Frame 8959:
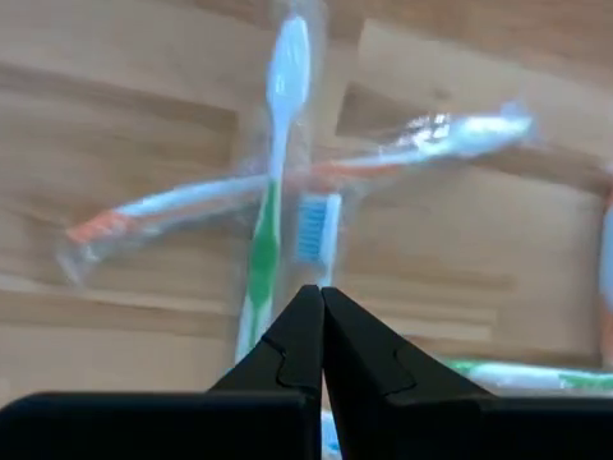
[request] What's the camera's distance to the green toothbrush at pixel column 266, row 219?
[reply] Around 17.0 cm.
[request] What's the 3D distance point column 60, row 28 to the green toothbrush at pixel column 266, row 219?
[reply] Around 9.8 cm.
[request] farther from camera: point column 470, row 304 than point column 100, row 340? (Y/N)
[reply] Y.
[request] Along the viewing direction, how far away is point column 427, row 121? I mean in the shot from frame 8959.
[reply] Around 17.5 cm.
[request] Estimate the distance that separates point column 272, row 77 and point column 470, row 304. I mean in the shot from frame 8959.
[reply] Around 14.9 cm.
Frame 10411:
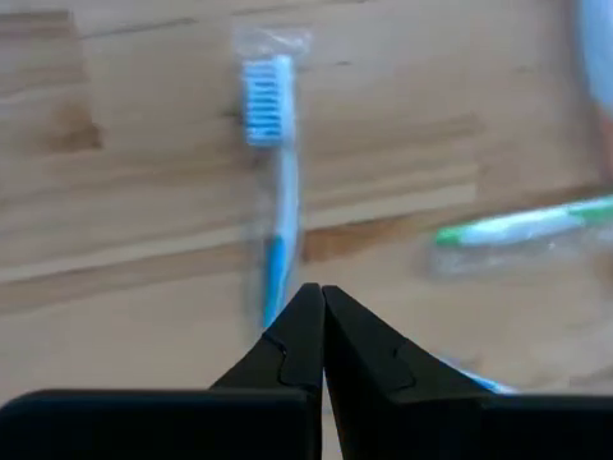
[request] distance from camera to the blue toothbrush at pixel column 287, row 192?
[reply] Around 16.5 cm.
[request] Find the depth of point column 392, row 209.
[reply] Around 18.4 cm.
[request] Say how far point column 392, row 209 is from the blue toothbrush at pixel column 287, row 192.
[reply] Around 4.9 cm.
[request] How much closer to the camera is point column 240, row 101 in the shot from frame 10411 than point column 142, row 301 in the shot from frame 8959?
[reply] 2.6 cm.
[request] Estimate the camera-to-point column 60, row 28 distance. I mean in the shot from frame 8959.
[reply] Around 13.1 cm.
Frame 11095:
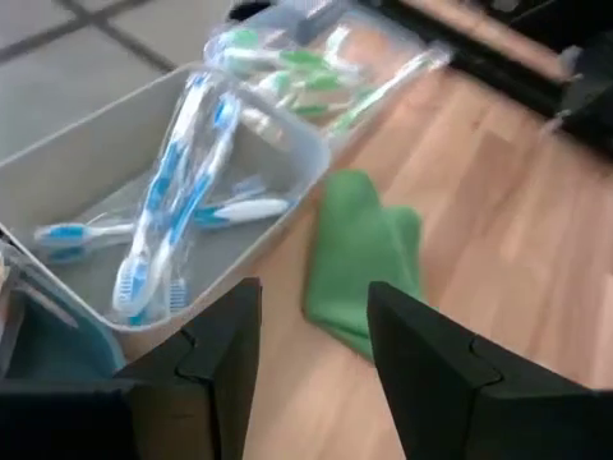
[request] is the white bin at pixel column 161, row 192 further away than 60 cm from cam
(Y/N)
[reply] N.
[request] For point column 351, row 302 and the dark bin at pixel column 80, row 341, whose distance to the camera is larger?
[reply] Point column 351, row 302.
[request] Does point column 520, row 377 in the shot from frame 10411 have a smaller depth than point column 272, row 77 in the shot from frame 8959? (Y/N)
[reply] N.
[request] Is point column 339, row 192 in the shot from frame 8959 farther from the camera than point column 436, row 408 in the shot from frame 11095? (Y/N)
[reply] Y.
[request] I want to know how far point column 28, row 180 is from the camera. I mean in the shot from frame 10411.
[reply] Around 13.4 cm.
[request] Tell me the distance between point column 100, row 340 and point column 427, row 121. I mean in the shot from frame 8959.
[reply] Around 16.7 cm.
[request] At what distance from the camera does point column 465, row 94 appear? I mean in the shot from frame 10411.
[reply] Around 17.3 cm.
